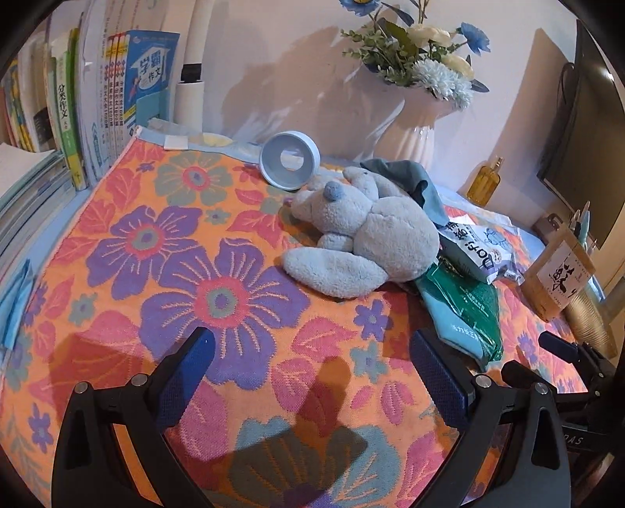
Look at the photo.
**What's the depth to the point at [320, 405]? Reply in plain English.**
About 11.7 centimeters from the camera.

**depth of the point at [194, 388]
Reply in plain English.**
Looks like 8.3 centimeters.

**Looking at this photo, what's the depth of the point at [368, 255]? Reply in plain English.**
17.2 centimeters or so.

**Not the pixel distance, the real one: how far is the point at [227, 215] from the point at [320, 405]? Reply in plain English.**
~17.7 centimeters

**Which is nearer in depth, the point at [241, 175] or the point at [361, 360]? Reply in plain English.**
The point at [361, 360] is nearer.

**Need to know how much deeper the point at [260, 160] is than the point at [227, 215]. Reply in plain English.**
Close to 4.0 centimeters.

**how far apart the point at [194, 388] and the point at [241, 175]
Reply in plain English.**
They're about 24.1 centimeters apart.

